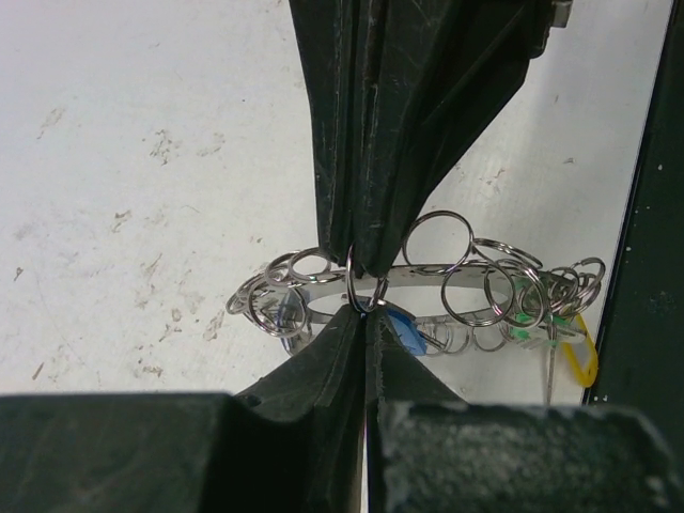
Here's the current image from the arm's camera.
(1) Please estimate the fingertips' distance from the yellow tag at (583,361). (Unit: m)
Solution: Approximately 0.154m.
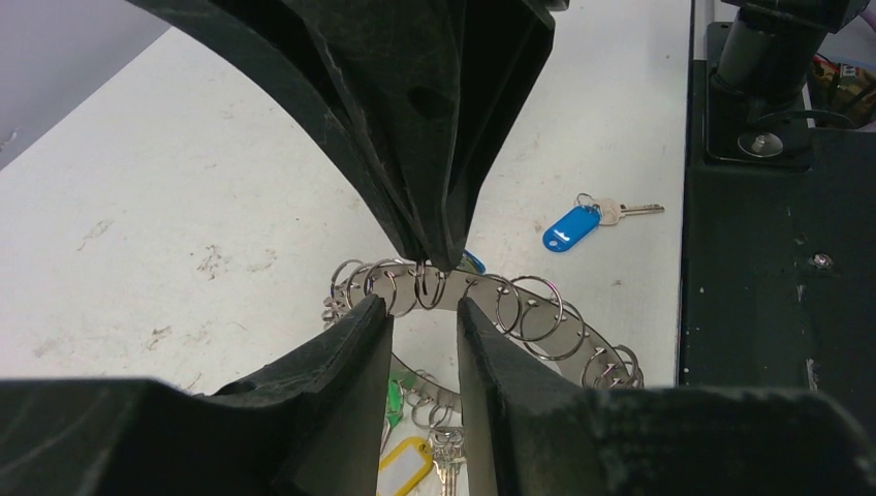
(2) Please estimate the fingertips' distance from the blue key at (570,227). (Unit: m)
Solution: Approximately 0.207m.
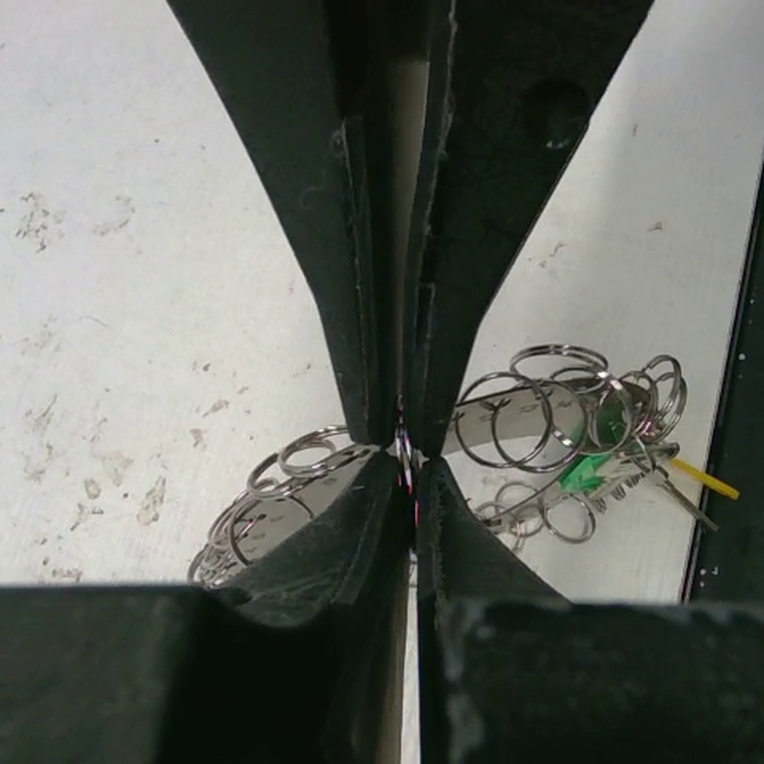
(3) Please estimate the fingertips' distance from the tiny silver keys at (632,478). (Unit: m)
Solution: Approximately 0.150m.
